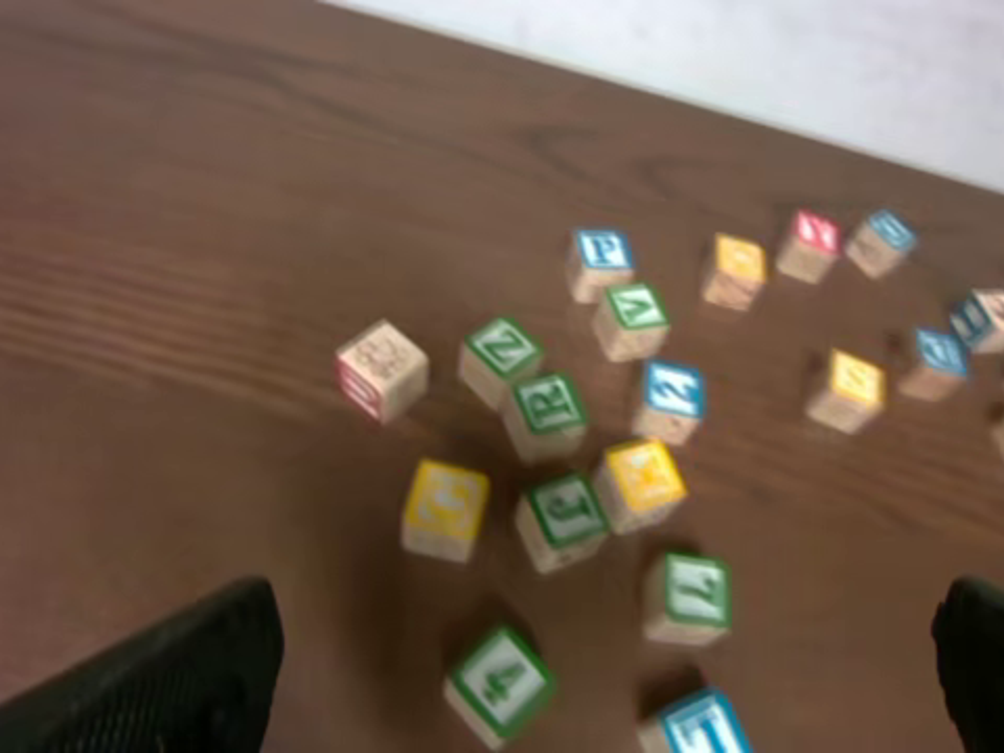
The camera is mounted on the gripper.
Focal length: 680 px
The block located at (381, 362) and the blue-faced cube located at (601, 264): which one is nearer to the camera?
block
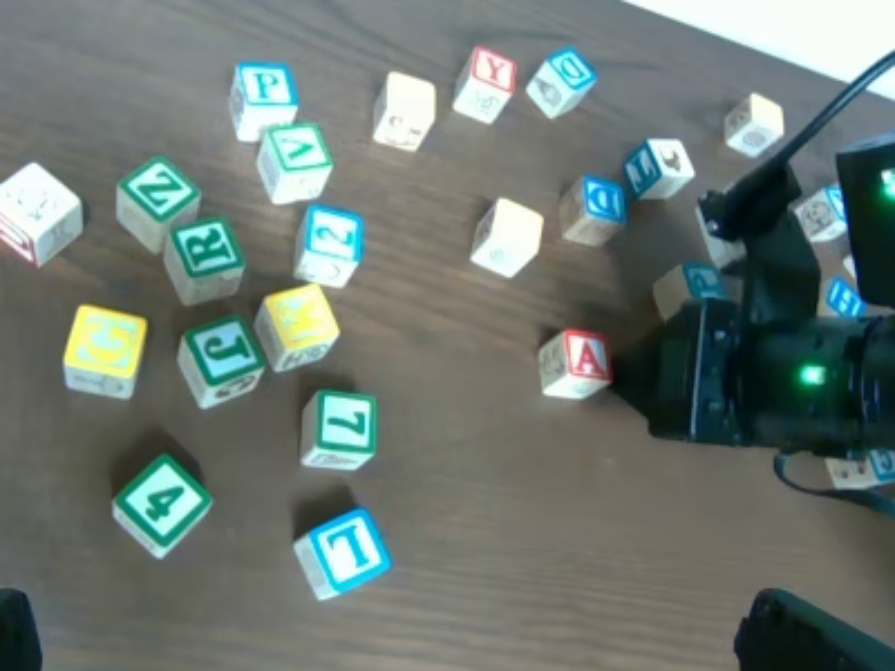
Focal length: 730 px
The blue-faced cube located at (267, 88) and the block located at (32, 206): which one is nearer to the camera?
block
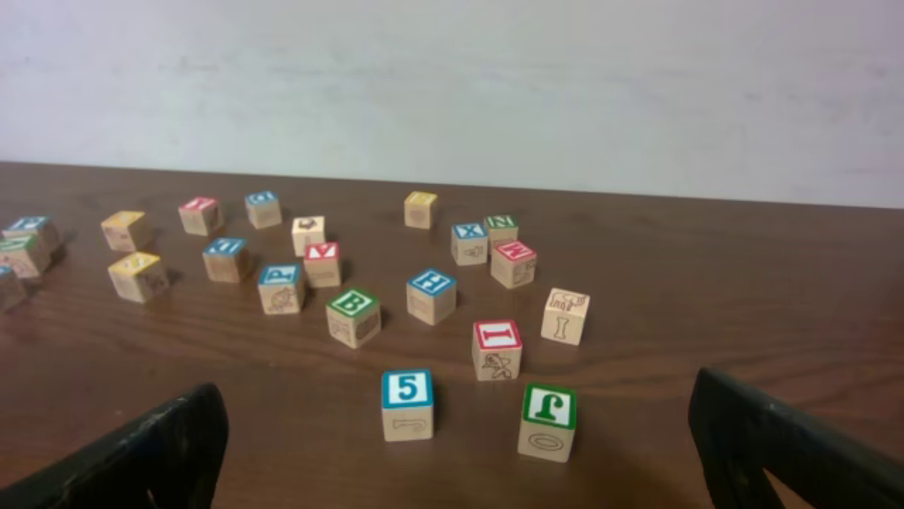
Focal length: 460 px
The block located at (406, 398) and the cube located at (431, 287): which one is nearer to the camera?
block
